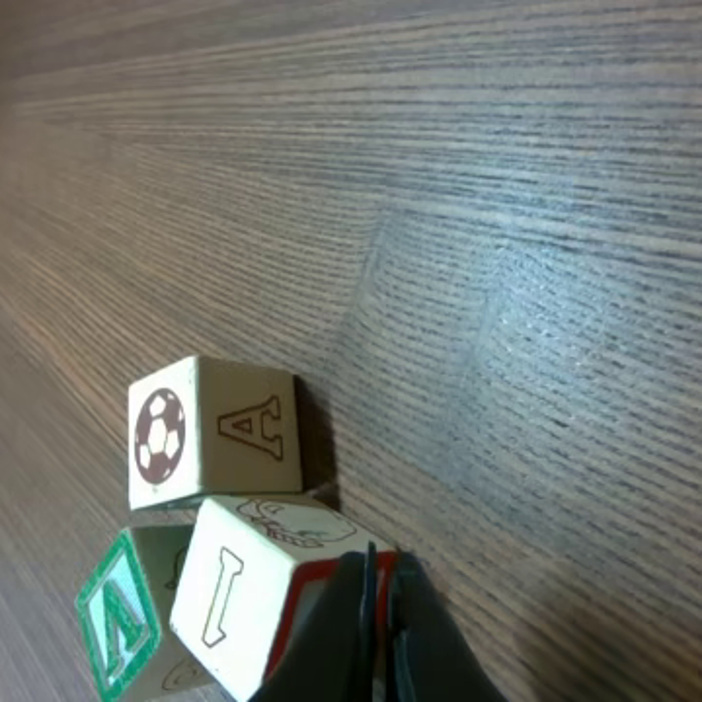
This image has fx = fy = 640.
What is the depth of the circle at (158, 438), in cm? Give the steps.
True size ≈ 2.1 cm
Opposite edges: (158, 389), (158, 484)
Size in the image = 484 - 389 = 95 px
Distance from the camera = focal length · true size / size in the image = 640 · 2.1 / 95 = 14.1 cm
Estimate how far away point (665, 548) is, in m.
0.098
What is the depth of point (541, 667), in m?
0.107
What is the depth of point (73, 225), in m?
0.269
